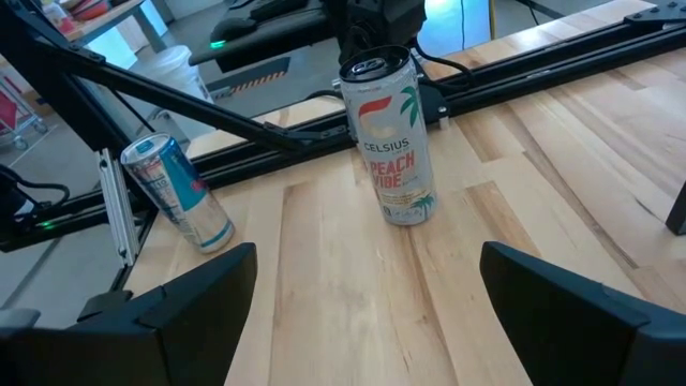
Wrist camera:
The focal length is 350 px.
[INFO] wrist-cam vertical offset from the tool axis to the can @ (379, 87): up 4.1cm
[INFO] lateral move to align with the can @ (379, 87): right 1.7cm
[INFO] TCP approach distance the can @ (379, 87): 15.8cm
